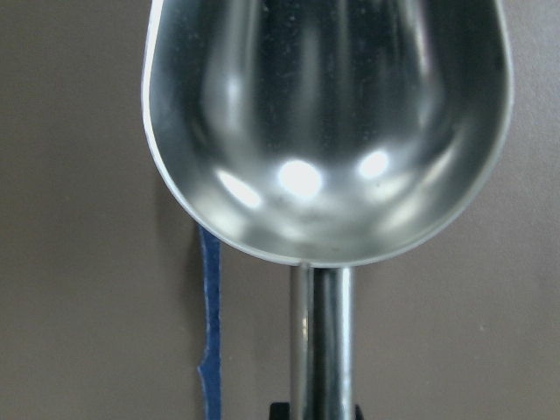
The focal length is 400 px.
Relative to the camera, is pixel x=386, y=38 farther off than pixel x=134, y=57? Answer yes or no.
No
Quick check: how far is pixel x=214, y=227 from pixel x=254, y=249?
The actual distance between pixel x=214, y=227 and pixel x=254, y=249 is close to 0.013 metres.
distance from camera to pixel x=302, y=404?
Looking through the camera, pixel x=302, y=404 is about 0.107 metres away.
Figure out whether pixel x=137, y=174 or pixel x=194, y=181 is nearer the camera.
In the comparison between pixel x=194, y=181 and pixel x=137, y=174, the closer to the camera is pixel x=194, y=181.
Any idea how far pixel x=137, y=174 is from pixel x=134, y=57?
The distance from pixel x=137, y=174 to pixel x=134, y=57 is 0.046 metres.
